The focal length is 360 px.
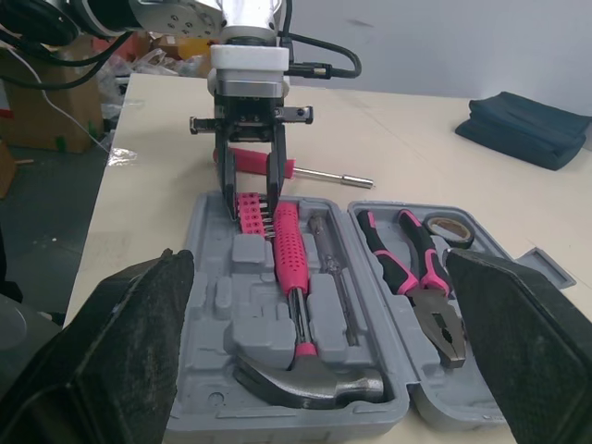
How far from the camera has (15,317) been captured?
34.9 cm

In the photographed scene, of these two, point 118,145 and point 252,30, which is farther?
point 118,145

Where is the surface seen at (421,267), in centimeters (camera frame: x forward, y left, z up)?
(26.5, -9.0, -3.1)

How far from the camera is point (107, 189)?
0.32 meters

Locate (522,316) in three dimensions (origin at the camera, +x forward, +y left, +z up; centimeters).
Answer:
(6.8, -4.2, -1.7)

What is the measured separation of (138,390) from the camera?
0.207ft

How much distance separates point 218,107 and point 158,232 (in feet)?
0.34

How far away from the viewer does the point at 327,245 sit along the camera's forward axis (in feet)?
0.92

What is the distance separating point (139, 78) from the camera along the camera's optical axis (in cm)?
61.2

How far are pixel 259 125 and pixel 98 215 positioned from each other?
147 millimetres

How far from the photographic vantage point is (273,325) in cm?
20.2

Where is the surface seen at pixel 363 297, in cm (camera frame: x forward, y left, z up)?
(22.6, -4.1, -4.5)

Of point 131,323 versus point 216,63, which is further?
point 216,63

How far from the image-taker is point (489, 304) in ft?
0.26

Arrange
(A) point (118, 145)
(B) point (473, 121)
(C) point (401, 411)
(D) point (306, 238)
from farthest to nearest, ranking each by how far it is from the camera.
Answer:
(B) point (473, 121) > (A) point (118, 145) > (D) point (306, 238) > (C) point (401, 411)

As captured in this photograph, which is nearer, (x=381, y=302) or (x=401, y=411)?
(x=401, y=411)

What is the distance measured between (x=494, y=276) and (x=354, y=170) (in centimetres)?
36.1

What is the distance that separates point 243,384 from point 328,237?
141 millimetres

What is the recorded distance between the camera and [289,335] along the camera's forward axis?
7.77 inches

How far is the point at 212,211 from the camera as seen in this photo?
293 mm

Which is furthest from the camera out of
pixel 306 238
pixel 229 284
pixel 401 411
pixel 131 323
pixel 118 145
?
pixel 118 145

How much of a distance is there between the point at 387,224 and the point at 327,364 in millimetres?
164

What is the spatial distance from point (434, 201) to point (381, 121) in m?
0.27
